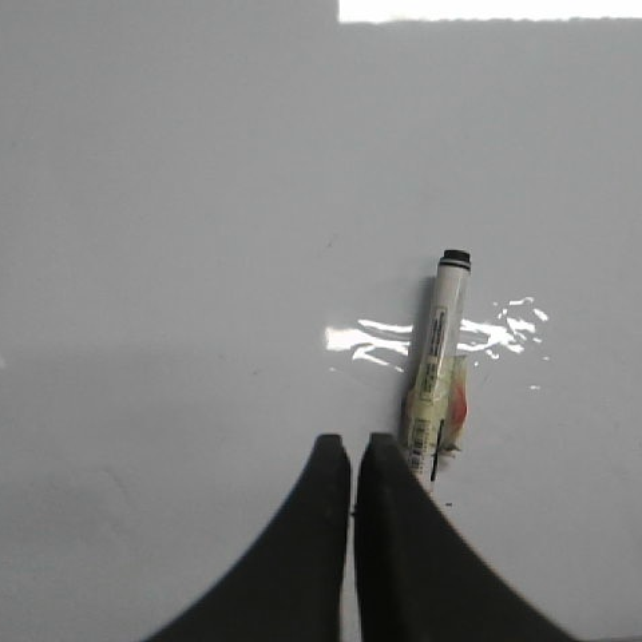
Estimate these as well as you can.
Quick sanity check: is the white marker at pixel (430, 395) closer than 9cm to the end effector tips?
No.
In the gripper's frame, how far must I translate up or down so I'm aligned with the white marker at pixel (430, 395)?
Down: 7.4cm.
